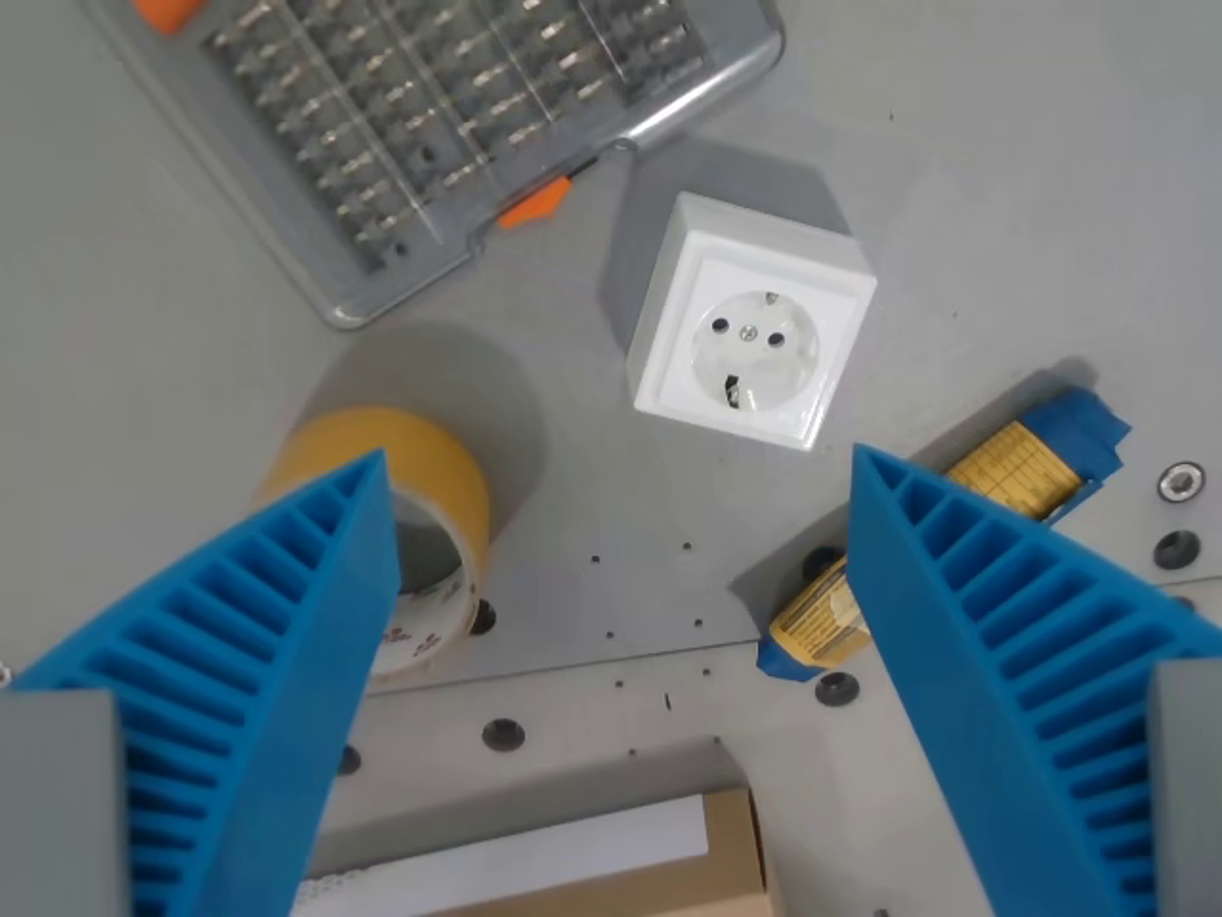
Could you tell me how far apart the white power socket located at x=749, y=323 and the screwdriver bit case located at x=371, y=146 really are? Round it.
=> 5 in
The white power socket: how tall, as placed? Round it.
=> 2 in
